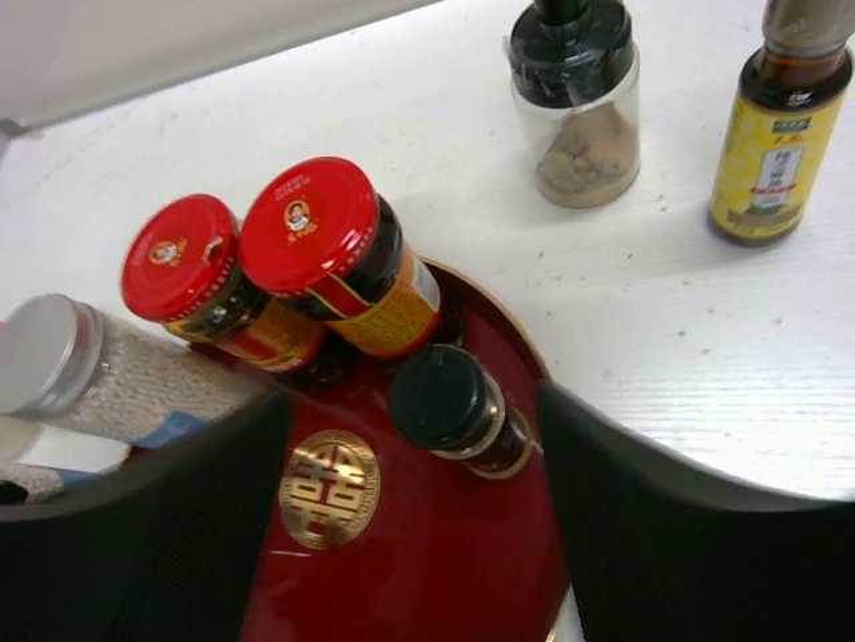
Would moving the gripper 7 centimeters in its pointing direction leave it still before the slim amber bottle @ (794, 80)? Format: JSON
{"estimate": true}

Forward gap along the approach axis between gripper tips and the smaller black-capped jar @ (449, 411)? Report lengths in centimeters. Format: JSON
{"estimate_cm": 2.0}

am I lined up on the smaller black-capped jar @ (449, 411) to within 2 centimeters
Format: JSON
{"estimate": false}

